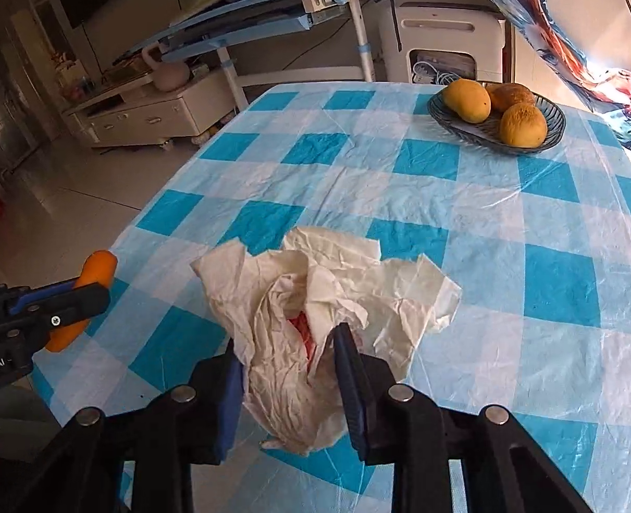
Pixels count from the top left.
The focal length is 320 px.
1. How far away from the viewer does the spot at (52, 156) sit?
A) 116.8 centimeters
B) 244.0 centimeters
B
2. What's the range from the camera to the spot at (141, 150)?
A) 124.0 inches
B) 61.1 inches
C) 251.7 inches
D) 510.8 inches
B
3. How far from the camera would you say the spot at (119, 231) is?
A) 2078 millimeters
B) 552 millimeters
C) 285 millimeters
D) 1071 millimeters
D
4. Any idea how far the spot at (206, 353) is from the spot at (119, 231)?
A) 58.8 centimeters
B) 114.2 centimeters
B
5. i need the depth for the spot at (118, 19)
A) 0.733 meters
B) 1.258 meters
B
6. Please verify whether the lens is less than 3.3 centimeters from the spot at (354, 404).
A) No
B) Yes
A
